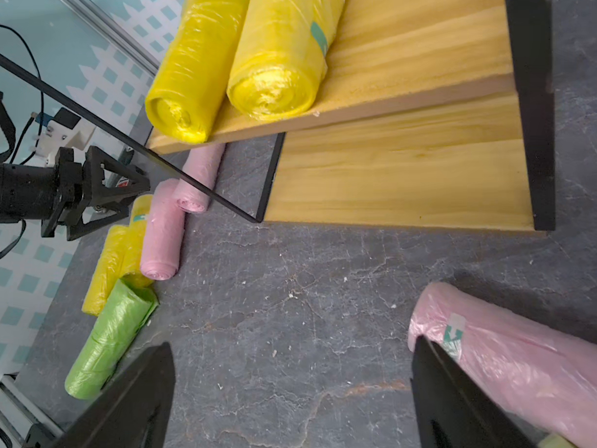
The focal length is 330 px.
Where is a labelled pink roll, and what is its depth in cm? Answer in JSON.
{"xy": [566, 384], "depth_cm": 17.6}
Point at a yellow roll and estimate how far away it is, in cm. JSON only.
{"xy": [188, 88], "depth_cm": 21.6}
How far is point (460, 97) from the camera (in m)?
0.15
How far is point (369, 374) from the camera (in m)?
0.28
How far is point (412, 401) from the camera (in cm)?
25.3
